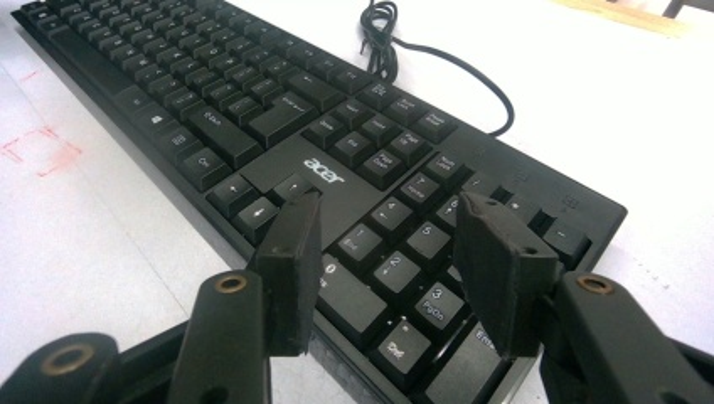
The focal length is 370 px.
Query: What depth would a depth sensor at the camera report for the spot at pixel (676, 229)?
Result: Around 17.6 cm.
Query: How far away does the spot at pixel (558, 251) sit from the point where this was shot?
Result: Somewhere near 13.3 cm.
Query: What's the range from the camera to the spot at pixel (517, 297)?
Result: Its depth is about 7.1 cm.
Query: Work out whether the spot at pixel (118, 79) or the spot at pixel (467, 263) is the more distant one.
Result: Farther: the spot at pixel (118, 79)
